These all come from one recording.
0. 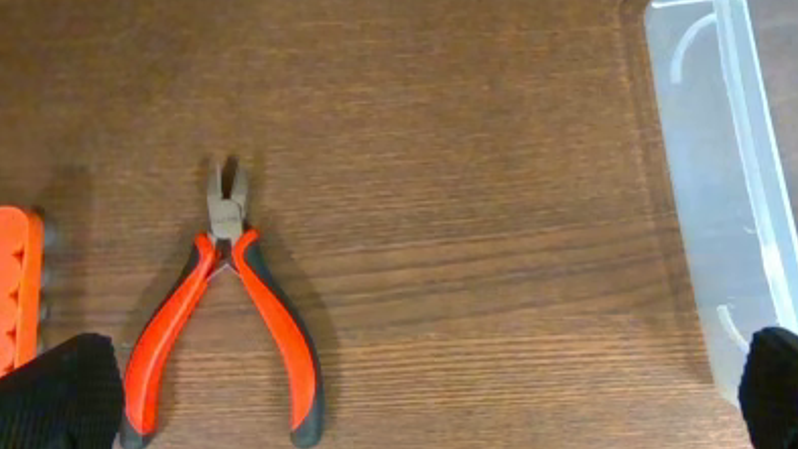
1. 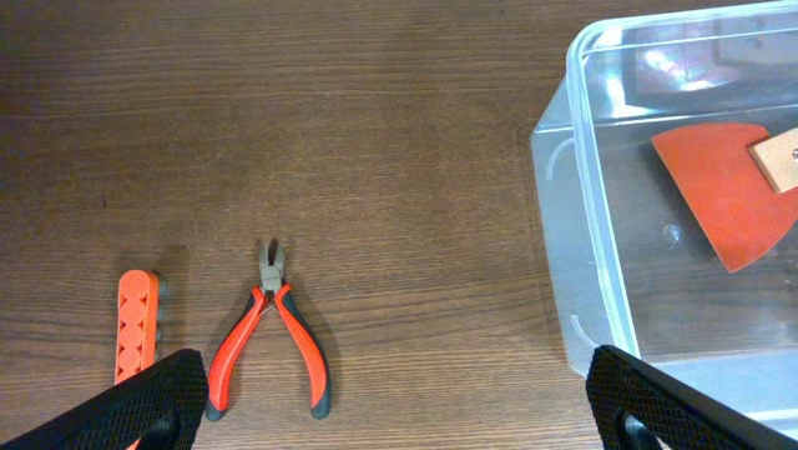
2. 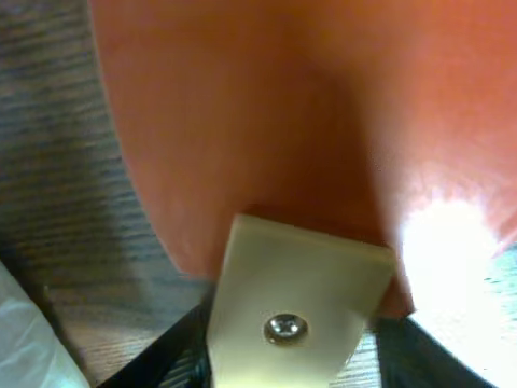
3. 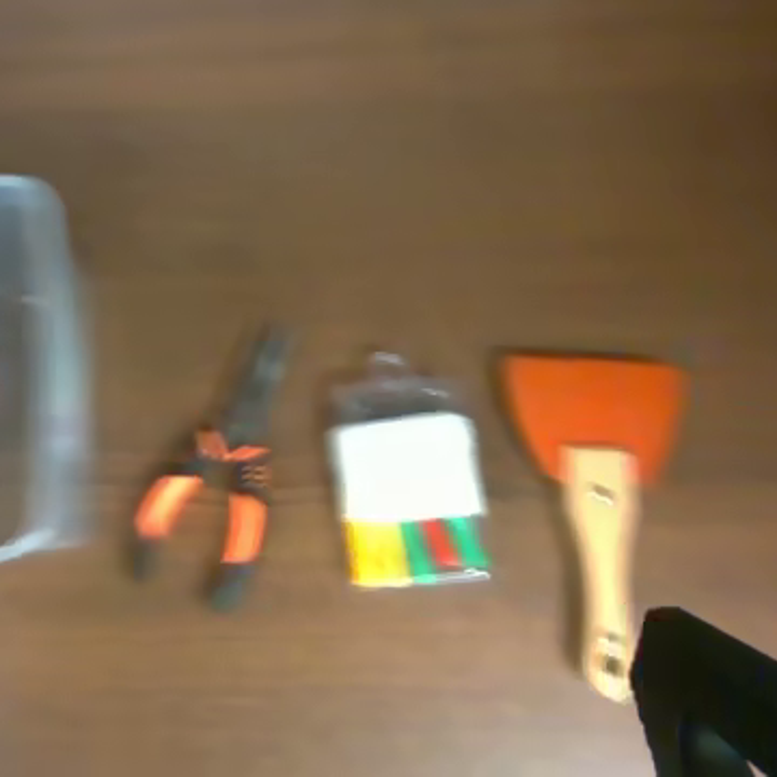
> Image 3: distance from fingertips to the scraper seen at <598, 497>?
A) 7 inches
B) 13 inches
B
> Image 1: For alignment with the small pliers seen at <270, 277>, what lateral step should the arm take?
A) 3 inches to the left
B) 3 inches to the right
A
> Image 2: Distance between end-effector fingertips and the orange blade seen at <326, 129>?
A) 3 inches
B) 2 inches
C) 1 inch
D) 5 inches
B
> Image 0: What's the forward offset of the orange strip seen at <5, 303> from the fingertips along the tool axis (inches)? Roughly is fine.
5 inches
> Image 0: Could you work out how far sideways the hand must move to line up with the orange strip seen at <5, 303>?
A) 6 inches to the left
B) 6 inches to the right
A
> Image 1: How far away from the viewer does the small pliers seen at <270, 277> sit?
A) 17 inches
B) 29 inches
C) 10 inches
C
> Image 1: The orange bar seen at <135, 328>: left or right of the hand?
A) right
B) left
B
